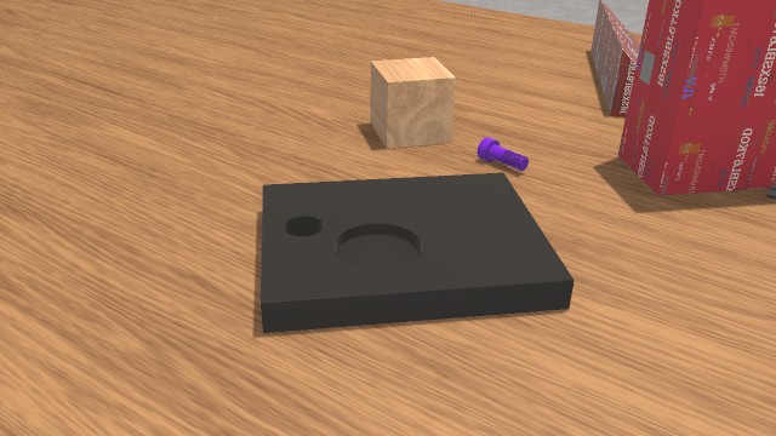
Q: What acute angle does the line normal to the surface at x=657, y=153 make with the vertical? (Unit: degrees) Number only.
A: 90
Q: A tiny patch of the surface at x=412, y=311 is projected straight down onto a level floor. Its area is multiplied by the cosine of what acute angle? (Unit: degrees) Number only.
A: 90
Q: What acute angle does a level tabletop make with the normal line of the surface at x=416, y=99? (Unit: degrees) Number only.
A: 0
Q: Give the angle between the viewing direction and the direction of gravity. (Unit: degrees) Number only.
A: 60
